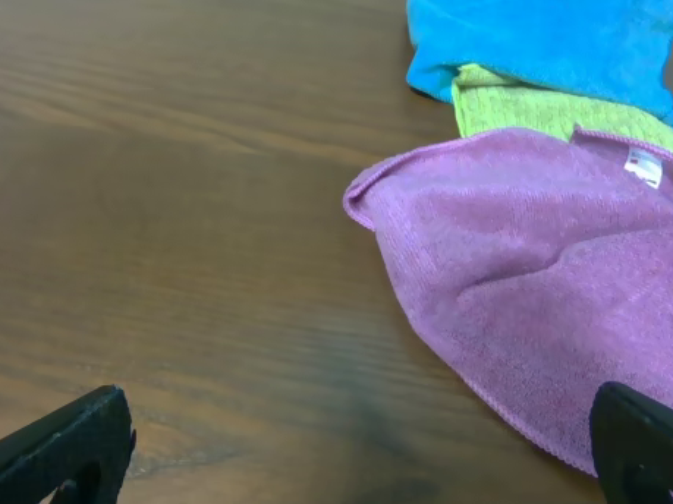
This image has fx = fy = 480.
Input: Has the spot at pixel (49,69) got more than 220 millimeters of space between it and the camera?
Output: Yes.
Input: Between the spot at pixel (106,306) and the spot at pixel (610,449), what's the distance? Tell me briefly.
Output: I get 223 millimeters.
Input: What is the depth value of the spot at pixel (172,340)? Tell me briefly.
Output: About 228 millimeters from the camera.
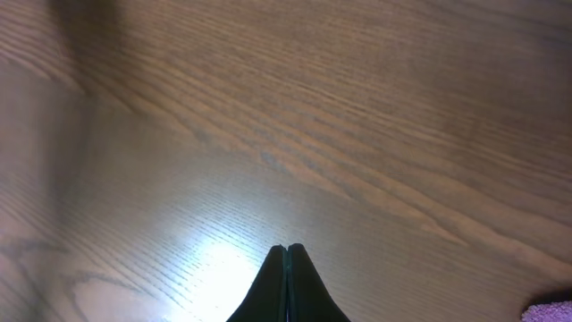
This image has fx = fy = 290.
Input: Has the spot at pixel (486,69) got more than 140 millimeters of space between it and the camera?
Output: Yes.
Input: Between the spot at pixel (486,69) and the spot at pixel (435,122), what's the distance? Tell me briefly.
Output: I get 65 millimeters.
Input: What is the depth value of the spot at pixel (494,198)? Tell me briefly.
Output: About 253 millimeters from the camera.
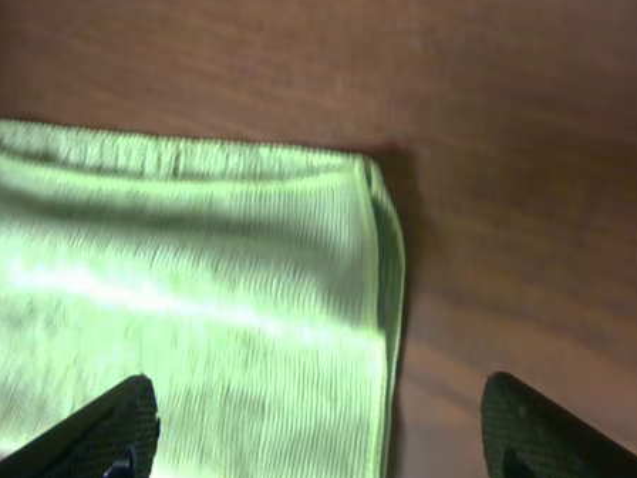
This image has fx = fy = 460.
Input: Has the spot at pixel (525,448) got more than 50 millimeters of space between it and the camera?
Output: Yes.
Input: Between the spot at pixel (394,90) and the spot at pixel (12,90), what's the distance? Tell me briefly.
Output: I get 172 millimeters.
Input: What is the depth value of the spot at pixel (12,90)? Tell me briefly.
Output: About 208 millimeters from the camera.
